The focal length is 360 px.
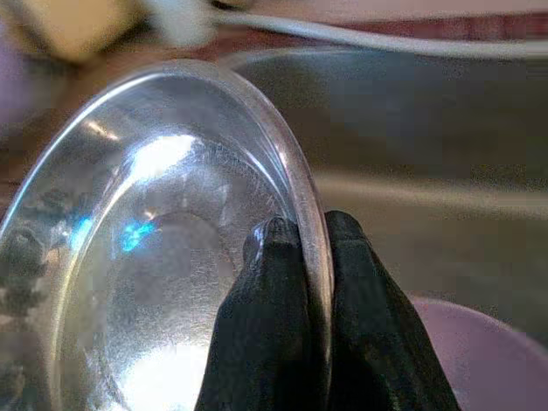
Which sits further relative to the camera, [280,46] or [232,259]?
[280,46]

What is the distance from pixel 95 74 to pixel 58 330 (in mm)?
207

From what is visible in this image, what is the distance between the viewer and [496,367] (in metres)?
0.19

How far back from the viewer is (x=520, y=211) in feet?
0.95

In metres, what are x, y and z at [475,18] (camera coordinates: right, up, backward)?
(0.137, 0.127, -0.236)

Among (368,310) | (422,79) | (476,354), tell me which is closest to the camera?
(368,310)

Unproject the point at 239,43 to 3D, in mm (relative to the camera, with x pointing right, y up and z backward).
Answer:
(-28, 134, -286)

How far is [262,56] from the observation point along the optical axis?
0.912 ft

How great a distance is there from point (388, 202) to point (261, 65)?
170 millimetres

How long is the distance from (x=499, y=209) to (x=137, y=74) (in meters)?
0.30

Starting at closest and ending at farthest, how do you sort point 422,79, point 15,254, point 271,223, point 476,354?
point 271,223
point 15,254
point 476,354
point 422,79

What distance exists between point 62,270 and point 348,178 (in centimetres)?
25.0

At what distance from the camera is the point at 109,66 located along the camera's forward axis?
0.29m

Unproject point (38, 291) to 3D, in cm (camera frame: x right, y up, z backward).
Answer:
(-11.4, -4.2, -16.9)

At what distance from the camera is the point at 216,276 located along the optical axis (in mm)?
123

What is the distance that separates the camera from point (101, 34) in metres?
0.28

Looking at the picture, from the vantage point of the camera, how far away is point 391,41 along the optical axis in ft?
0.79

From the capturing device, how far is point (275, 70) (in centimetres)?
28.3

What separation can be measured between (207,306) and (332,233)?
62mm

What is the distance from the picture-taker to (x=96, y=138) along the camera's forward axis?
15.7 centimetres

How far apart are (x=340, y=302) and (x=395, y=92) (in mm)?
235

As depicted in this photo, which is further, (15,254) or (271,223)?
(15,254)

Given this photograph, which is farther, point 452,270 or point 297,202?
point 452,270
